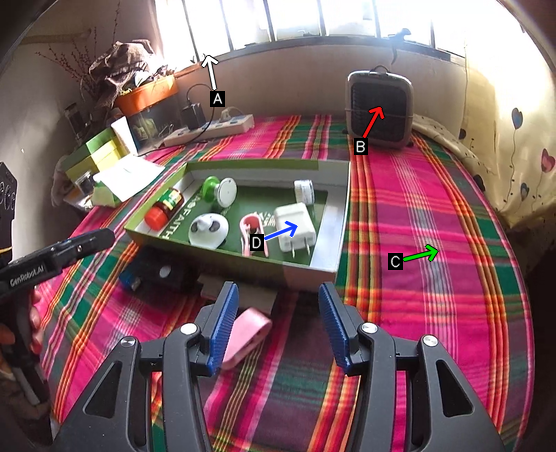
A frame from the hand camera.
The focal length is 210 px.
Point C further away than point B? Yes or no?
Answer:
no
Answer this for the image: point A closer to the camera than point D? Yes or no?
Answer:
no
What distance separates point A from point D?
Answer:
about 0.69 m
